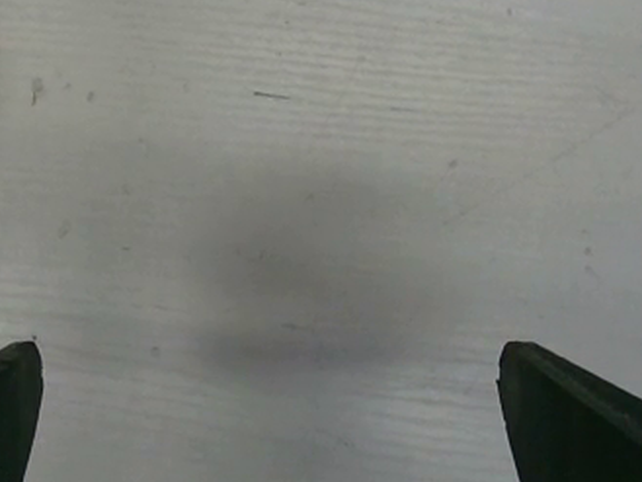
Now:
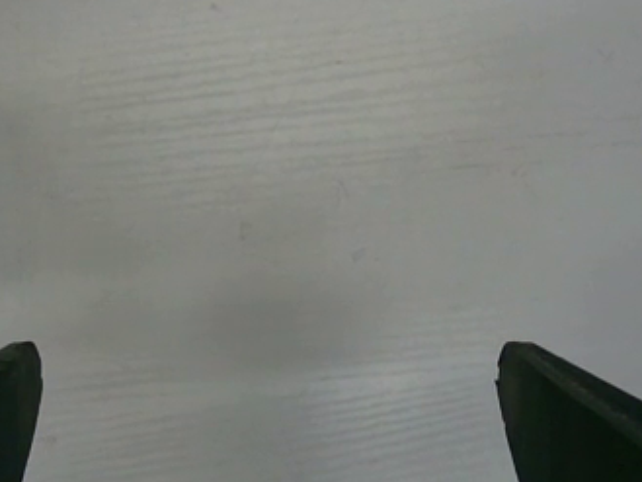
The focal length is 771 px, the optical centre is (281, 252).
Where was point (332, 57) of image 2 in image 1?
out of view
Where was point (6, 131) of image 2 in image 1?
[311, 360]
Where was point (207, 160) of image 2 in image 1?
hidden
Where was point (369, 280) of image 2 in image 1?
out of view
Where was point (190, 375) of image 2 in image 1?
out of view
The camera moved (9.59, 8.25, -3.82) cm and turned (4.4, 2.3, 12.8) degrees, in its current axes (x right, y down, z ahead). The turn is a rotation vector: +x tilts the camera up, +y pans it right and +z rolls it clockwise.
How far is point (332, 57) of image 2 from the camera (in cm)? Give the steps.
Match in image 1: out of view, so can't triangulate
Depth by eye: about 24.9 cm
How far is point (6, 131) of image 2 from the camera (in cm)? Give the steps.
Match in image 1: (311, 360)
Lens distortion: small
With the camera's turn undone = (311, 360) rotated by (-4.4, -2.3, -12.8) degrees = (311, 414)
Shift in x = 311 - 6 = 305 px
Pixels from centre = 311 - 281 = 30 px
Depth = (focal length * move right - pixels from centre * move ahead) / shift = (771 * 9.59 - 30 * (-3.82)) / 305 = (7393.89 - (-114.6)) / 305 = 7508.49 / 305 = 24.6 cm
